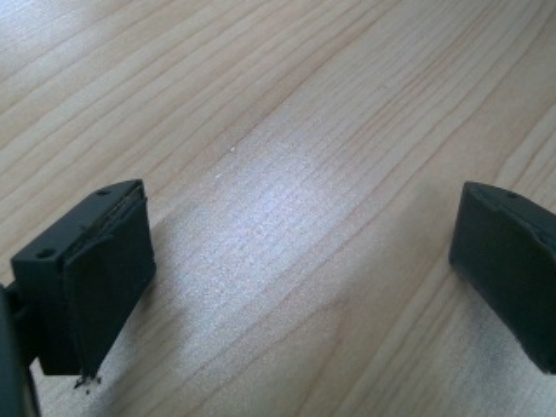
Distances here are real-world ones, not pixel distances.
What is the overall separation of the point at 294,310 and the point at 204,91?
7.7 cm

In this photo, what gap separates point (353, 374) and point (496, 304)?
3.6 cm

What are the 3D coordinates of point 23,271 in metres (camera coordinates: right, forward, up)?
(-0.042, 0.062, -0.010)

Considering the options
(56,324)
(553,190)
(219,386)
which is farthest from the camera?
(553,190)

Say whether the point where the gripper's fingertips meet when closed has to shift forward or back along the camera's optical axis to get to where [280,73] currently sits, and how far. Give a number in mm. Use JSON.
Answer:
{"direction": "forward", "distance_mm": 19}

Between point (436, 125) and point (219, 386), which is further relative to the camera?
point (436, 125)

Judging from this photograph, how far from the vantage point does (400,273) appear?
102mm

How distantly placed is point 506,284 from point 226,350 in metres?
0.07

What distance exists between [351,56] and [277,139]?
0.04 meters

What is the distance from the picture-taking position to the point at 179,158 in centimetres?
11.5

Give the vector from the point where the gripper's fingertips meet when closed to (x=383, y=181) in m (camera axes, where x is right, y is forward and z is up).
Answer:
(0.022, 0.002, 0.010)

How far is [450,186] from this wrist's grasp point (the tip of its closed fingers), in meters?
0.04

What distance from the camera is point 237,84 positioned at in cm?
12.8

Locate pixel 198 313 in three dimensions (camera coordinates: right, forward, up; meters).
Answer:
(-0.020, 0.097, -0.027)

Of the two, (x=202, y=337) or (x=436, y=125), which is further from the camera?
(x=436, y=125)

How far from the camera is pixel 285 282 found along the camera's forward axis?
10.1 cm

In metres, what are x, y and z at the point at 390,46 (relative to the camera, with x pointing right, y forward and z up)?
(0.041, 0.137, 0.059)

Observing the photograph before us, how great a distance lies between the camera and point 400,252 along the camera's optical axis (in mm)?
105

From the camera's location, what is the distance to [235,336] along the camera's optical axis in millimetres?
95

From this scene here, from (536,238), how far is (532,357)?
0.02 metres

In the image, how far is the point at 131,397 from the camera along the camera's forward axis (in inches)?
3.49

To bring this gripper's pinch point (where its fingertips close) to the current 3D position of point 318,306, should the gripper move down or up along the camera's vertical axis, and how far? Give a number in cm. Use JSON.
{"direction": "down", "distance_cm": 2.4}

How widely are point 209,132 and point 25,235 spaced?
0.06 m

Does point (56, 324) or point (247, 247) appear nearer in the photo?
point (56, 324)

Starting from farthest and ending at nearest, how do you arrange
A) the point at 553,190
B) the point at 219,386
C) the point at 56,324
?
the point at 553,190, the point at 219,386, the point at 56,324

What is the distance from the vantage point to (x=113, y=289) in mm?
76

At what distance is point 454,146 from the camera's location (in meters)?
0.12
